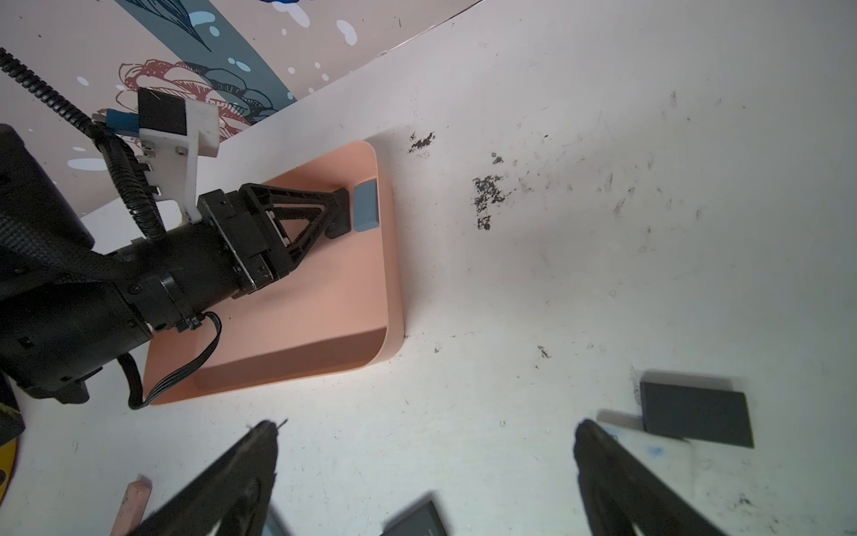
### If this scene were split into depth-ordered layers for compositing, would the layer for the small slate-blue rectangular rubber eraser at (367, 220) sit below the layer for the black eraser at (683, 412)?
yes

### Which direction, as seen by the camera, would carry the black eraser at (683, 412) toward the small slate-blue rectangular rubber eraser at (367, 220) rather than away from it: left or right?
left

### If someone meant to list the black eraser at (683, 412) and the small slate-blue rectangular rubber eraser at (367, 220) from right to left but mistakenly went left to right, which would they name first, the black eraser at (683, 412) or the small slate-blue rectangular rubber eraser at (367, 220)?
the small slate-blue rectangular rubber eraser

